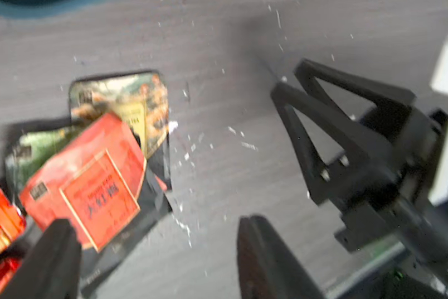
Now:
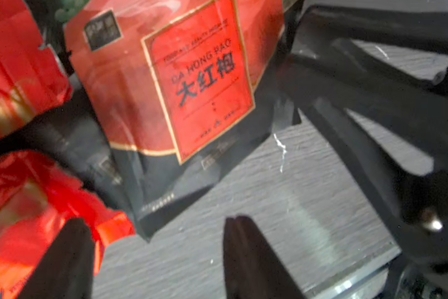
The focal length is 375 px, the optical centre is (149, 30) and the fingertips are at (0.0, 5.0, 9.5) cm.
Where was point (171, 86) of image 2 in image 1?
[81, 209]
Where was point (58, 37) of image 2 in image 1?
[18, 200]
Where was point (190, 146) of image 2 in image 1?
[102, 239]
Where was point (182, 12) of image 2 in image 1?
[79, 170]
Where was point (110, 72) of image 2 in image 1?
[45, 210]
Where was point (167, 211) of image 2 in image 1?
[96, 281]
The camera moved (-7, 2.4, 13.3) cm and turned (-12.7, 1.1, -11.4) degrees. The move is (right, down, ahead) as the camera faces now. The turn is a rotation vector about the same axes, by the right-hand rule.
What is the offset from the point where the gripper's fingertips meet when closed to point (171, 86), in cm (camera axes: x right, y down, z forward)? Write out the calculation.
In image 1: (81, 209)
Lens distortion: small
Corrected for the turn = (81, 209) rotated by (12.7, -1.1, 11.4) degrees = (55, 100)
Shift in x = 55 − 171 = -116 px
Pixels from centre = 55 − 149 = -94 px
Depth = (focal length × move right − pixels from centre × move ahead) / shift = (375 × (-7) − (-94) × 13.3) / (-116) = (-2625 − (-1250.2)) / (-116) = -1374.8 / (-116) = 11.9 cm
Right of the camera = (x − centre x) × depth / focal length = (171 − 149) × 11.9 / 375 = 0.7 cm
Down from the camera = (y − centre y) × depth / focal length = (86 − 30) × 11.9 / 375 = 1.8 cm
Offset = (right, down, depth) − fingertips = (0.7, 1.8, 11.9) − (0.0, 5.0, 9.5) = (0.7, -3.2, 2.4) cm
Between the fingers? no
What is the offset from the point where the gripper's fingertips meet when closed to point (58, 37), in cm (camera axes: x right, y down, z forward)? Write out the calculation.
In image 1: (18, 200)
Lens distortion: small
Corrected for the turn = (18, 200) rotated by (12.7, -1.1, 11.4) degrees = (-3, 81)
Shift in x = -3 − 58 = -61 px
Pixels from centre = -3 − 149 = -152 px
Depth = (focal length × move right − pixels from centre × move ahead) / shift = (375 × (-7) − (-152) × 13.3) / (-61) = (-2625 − (-2021.6)) / (-61) = -603.4 / (-61) = 9.9 cm
Right of the camera = (x − centre x) × depth / focal length = (58 − 149) × 9.9 / 375 = -2.4 cm
Down from the camera = (y − centre y) × depth / focal length = (37 − 30) × 9.9 / 375 = 0.2 cm
Offset = (right, down, depth) − fingertips = (-2.4, 0.2, 9.9) − (0.0, 5.0, 9.5) = (-2.4, -4.8, 0.4) cm
Between the fingers? no
